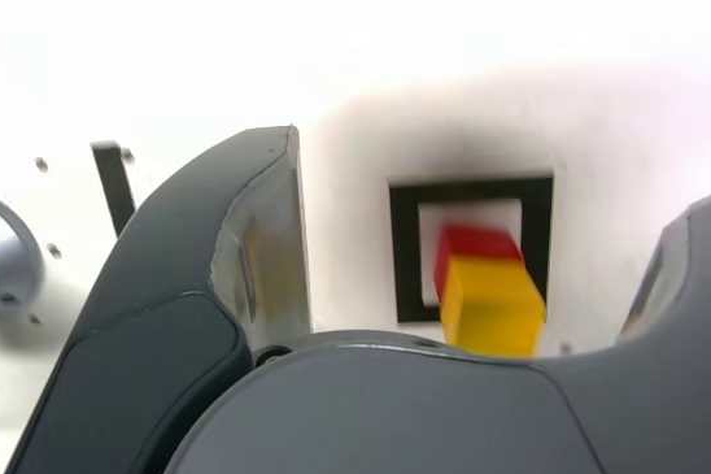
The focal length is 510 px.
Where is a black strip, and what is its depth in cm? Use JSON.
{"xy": [108, 152], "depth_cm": 33.4}
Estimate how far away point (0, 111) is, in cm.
33.4
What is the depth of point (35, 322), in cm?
39.5
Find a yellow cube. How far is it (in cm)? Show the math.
Position in the image: (494, 307)
Opposite edges: (444, 303), (544, 310)
Size in pixels = sqrt((544 - 444)^2 + (310 - 303)^2) = 100 px
Physical size: about 5.1 cm
Distance = focal length * physical size / size in pixels = 510 * 5.1 / 100 = 26.0 cm
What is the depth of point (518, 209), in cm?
30.9
